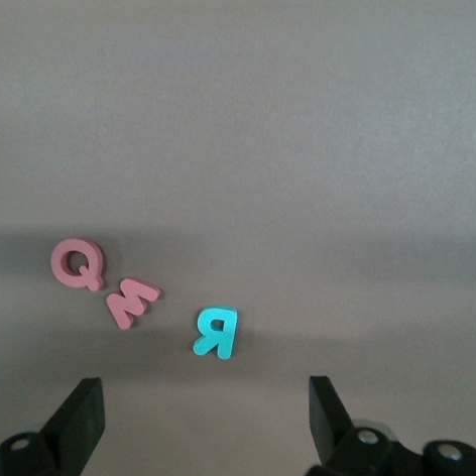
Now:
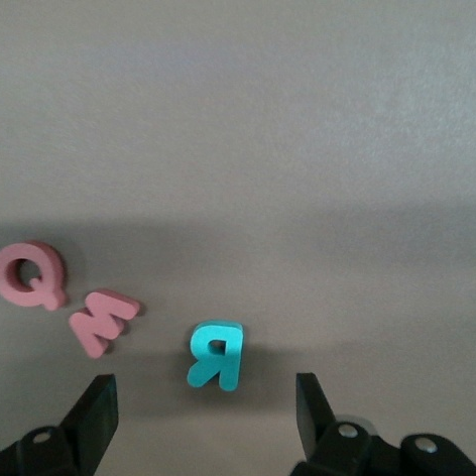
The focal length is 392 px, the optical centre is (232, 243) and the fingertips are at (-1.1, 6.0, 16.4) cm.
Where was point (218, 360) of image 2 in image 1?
[217, 335]
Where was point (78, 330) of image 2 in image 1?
[112, 307]
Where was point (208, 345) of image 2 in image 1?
[210, 323]
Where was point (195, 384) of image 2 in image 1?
[198, 353]
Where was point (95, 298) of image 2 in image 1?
[127, 283]
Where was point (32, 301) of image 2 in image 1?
[79, 283]
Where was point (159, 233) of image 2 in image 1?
[179, 237]
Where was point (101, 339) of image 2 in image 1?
[129, 315]
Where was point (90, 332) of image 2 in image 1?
[121, 309]
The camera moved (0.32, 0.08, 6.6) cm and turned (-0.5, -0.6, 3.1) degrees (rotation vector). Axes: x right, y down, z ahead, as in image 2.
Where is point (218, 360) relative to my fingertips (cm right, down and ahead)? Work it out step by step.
Match in image 1: (217, 335)
Lens distortion: small
Without the rotation = (217, 335) rotated by (0.5, 0.6, -3.1) degrees = (226, 332)
Shift in y = 332 − 360 = -28 px
Pixels from centre = 332 − 243 = 89 px
Depth = (focal length × move down − pixels from centre × move ahead) ÷ shift = (392 × 0.08 − 89 × 6.6) ÷ (-28) = (31.36 − 587.4) ÷ (-28) = -556.04 ÷ (-28) = 19.9 cm
Right of the camera = (x − centre x) × depth ÷ focal length = (218 − 232) × 19.9 ÷ 392 = -0.7 cm
Down from the camera = (y − centre y) × depth ÷ focal length = (360 − 243) × 19.9 ÷ 392 = 5.9 cm
Offset = (right, down, depth) − fingertips = (-0.7, 5.9, 19.9) − (-1.1, 6.0, 16.4) = (0.4, -0.1, 3.5) cm
Between the fingers? no
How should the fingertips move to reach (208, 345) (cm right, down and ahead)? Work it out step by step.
Match in image 1: (210, 323)
Lens distortion: small
Without the rotation = (210, 323) rotated by (0.5, 0.6, -3.1) degrees = (218, 320)
Shift in y = 320 − 345 = -25 px
Pixels from centre = 320 − 243 = 77 px
Depth = (focal length × move down − pixels from centre × move ahead) ÷ shift = (392 × 0.08 − 77 × 6.6) ÷ (-25) = (31.36 − 508.2) ÷ (-25) = -476.84 ÷ (-25) = 19.1 cm
Right of the camera = (x − centre x) × depth ÷ focal length = (208 − 232) × 19.1 ÷ 392 = -1.2 cm
Down from the camera = (y − centre y) × depth ÷ focal length = (345 − 243) × 19.1 ÷ 392 = 5.0 cm
Offset = (right, down, depth) − fingertips = (-1.2, 5.0, 19.1) − (-1.1, 6.0, 16.4) = (-0.1, -1.0, 2.7) cm
Between the fingers? no
